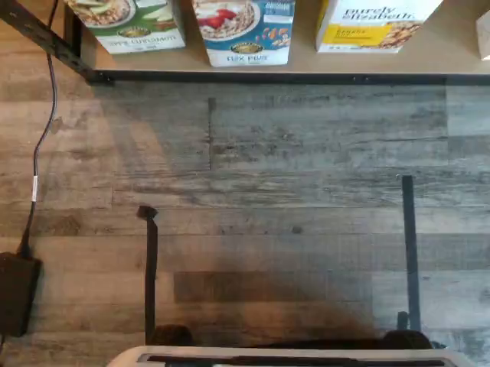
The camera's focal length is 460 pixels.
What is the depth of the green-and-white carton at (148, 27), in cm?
65.9
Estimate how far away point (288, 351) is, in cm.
57.8
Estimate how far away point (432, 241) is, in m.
0.815
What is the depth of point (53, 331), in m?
0.832
